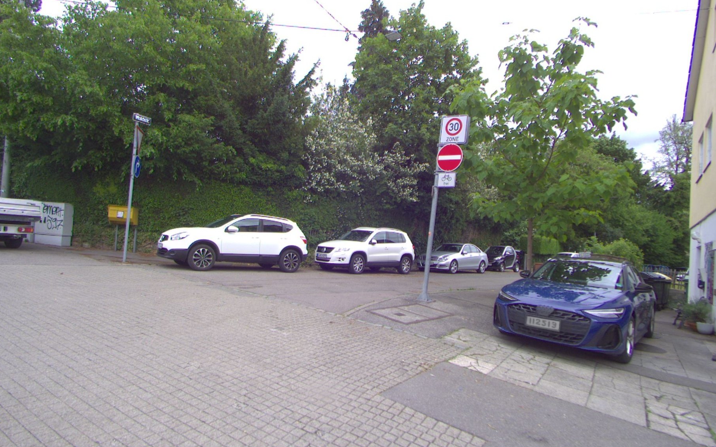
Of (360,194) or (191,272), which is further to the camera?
(360,194)

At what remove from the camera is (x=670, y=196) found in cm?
4324

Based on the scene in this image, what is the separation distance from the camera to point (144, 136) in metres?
12.0

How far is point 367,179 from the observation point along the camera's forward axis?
16013 mm

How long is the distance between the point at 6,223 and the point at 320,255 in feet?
29.0

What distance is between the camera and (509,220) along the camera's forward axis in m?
8.92

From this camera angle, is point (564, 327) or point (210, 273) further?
point (210, 273)

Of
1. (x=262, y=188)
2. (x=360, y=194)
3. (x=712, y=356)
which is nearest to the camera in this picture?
(x=712, y=356)

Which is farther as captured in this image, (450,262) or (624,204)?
(624,204)

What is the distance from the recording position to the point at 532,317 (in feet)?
18.6

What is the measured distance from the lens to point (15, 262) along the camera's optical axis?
28.0 ft

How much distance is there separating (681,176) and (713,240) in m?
41.5

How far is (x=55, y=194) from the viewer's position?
13.5 m

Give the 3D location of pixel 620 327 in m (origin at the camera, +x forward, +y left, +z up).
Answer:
(5.19, -3.53, -1.34)

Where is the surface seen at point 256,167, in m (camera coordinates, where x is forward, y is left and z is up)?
(13.59, 3.52, 1.86)

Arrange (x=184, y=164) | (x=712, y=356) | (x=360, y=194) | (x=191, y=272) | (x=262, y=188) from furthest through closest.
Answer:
1. (x=360, y=194)
2. (x=262, y=188)
3. (x=184, y=164)
4. (x=191, y=272)
5. (x=712, y=356)

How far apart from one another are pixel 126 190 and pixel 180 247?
513 cm

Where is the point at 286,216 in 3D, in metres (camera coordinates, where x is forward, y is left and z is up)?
(14.31, 2.63, 0.26)

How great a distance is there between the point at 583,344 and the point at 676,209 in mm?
49229

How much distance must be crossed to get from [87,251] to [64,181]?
2913 millimetres

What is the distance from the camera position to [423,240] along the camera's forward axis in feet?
63.9

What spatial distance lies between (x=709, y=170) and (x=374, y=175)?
10314mm

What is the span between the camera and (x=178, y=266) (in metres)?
10.7
